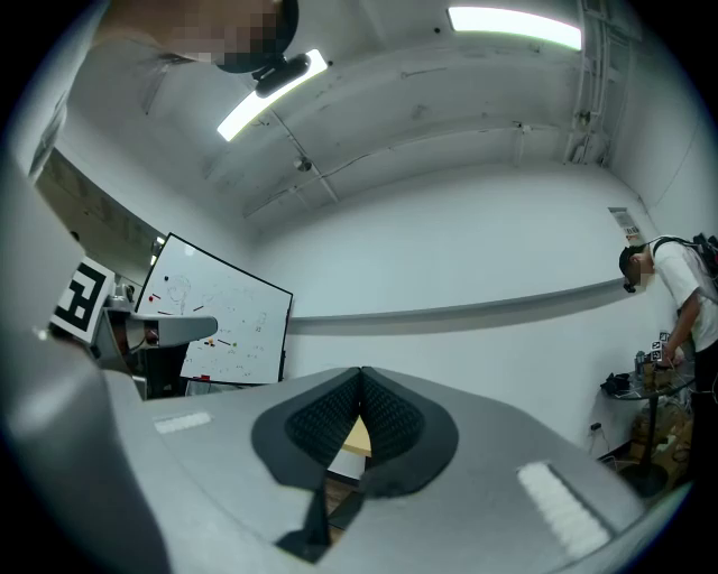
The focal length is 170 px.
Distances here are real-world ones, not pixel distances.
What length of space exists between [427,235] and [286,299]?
1414 mm

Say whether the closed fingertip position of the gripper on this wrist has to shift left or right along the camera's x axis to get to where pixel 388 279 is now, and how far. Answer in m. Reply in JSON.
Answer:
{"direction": "right", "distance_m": 0.222}

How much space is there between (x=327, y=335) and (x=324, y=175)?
174.8 centimetres

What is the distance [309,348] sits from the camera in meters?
1.536

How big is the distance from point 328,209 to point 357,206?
0.464 meters

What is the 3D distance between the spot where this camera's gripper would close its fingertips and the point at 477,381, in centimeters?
126.4

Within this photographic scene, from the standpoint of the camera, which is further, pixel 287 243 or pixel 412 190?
pixel 287 243

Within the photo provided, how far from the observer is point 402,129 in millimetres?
1417

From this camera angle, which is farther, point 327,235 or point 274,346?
point 327,235

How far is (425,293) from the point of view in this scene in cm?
116.0

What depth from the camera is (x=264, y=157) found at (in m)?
1.721

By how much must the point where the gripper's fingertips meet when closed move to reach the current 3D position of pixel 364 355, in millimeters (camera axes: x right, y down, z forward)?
(28, 534, 1194)

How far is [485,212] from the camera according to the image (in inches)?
47.53

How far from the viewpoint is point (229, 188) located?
82.27 inches

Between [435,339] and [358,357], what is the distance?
2.044 ft

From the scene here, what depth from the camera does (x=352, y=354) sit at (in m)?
1.341

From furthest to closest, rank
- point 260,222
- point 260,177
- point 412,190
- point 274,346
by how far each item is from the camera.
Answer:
point 260,222
point 260,177
point 412,190
point 274,346

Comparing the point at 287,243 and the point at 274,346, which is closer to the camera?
the point at 274,346

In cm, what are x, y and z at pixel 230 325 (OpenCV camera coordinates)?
(-97.0, 31.6, 105.4)

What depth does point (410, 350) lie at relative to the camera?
1.182 m

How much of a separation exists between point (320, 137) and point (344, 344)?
2227 mm

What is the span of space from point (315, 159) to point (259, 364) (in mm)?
2309

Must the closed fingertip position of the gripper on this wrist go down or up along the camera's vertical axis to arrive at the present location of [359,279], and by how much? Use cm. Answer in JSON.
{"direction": "up", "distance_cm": 8.3}

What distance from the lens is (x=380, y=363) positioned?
1223 mm

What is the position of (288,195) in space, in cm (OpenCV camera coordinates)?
(-99.6, -120.4, 207.4)

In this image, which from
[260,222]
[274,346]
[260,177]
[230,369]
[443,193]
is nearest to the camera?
[230,369]

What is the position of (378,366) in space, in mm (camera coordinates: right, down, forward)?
(132, 638, 1223)
